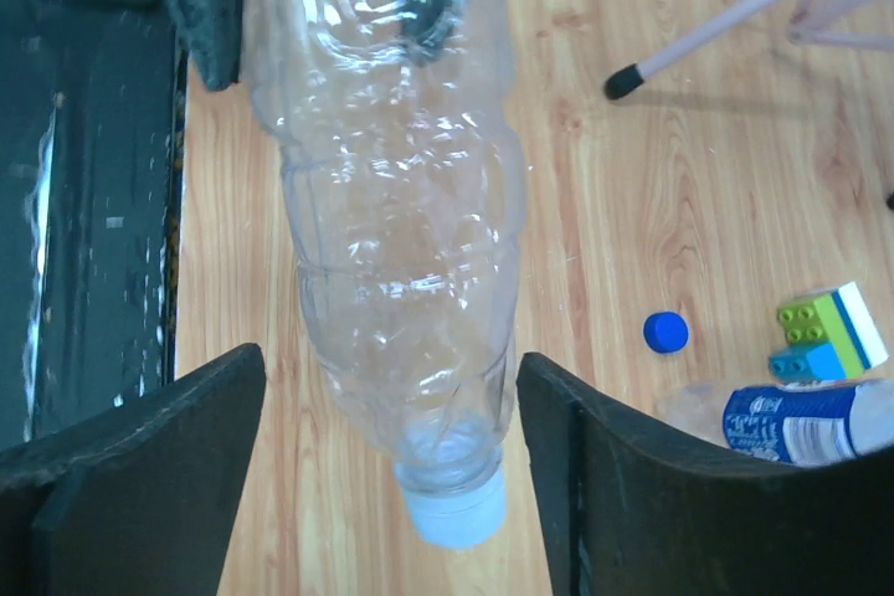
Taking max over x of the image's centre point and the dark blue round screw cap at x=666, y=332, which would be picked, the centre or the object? the object
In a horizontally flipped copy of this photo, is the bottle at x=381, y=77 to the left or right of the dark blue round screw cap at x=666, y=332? right
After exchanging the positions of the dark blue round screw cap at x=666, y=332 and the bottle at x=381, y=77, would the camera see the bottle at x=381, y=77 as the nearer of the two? no
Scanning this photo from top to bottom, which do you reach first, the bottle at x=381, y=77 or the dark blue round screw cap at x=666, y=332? the bottle
